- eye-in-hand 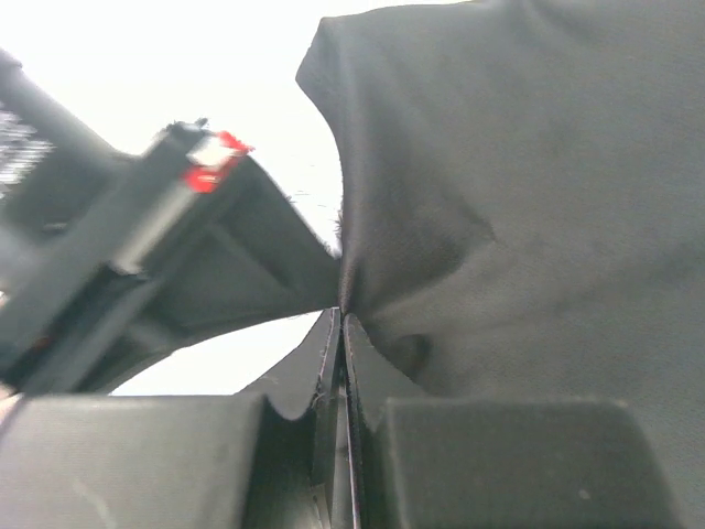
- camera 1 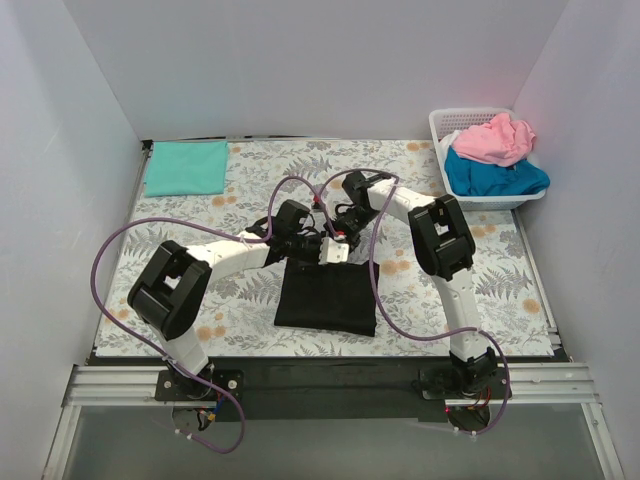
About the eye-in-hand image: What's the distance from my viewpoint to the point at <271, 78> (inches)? 8.3
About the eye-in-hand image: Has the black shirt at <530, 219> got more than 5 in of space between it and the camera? Yes.
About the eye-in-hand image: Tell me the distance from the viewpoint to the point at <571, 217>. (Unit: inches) 6.6
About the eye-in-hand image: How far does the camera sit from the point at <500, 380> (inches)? 6.8
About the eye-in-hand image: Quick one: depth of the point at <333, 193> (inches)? 7.9
